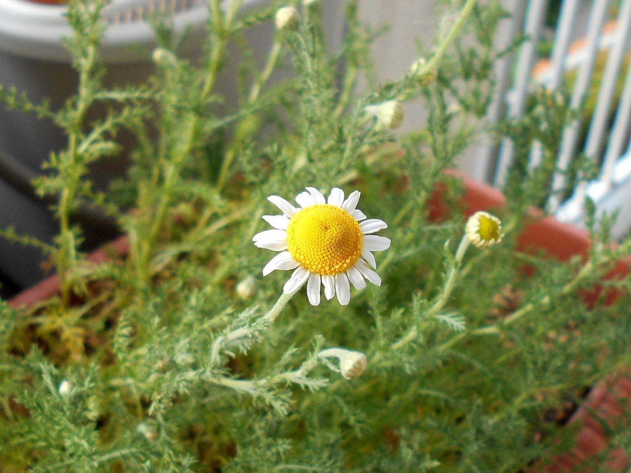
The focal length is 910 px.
What width must the gripper clear to close on the yellow flower disc at [324, 239]?
1.6 cm

Grasp planning: width of the white daisy flower at [323, 244]?
2.4 cm

